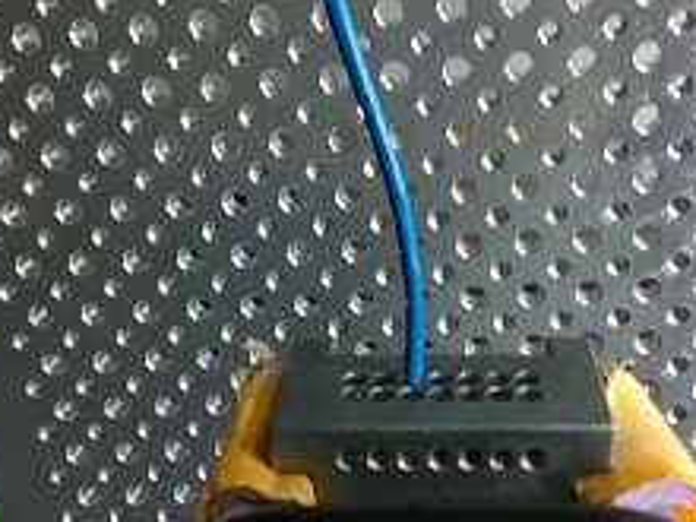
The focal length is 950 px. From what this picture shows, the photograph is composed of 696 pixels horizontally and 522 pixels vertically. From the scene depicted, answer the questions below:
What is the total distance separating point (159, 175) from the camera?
334 millimetres

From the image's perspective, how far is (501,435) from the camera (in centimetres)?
12.3

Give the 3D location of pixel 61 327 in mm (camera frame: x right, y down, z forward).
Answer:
(-106, 25, 363)

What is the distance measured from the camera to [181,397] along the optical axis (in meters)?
0.367

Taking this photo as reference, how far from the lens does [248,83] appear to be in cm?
31.7

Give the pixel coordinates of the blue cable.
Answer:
[374,109]

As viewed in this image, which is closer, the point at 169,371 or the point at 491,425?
the point at 491,425

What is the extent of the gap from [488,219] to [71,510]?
8.30 inches

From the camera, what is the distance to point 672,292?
32.0 centimetres

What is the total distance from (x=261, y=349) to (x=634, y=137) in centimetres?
15.3

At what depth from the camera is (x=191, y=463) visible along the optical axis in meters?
0.378

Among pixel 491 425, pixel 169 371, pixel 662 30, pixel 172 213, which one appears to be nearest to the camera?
pixel 491 425

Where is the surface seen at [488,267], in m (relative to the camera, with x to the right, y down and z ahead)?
(0.049, 0.002, 0.328)

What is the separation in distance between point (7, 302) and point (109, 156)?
2.83 inches

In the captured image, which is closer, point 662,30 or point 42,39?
point 662,30

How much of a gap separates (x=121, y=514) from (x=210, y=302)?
10.8cm

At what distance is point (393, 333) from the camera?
1.127ft

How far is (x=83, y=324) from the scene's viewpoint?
14.22 inches
